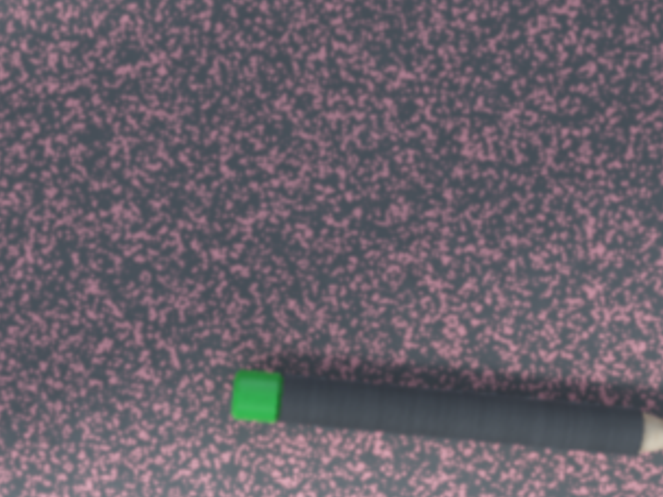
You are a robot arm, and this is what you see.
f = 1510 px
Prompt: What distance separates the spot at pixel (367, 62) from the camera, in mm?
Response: I'd say 322 mm.

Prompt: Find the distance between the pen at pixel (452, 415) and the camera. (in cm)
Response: Maybe 32.2 cm.

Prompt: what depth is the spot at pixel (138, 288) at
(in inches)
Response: Maybe 12.9 in.

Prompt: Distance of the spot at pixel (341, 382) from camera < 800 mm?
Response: yes

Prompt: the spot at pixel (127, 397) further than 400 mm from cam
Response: no

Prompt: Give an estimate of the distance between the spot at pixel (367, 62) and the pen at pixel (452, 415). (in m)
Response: Somewhere around 0.077 m.

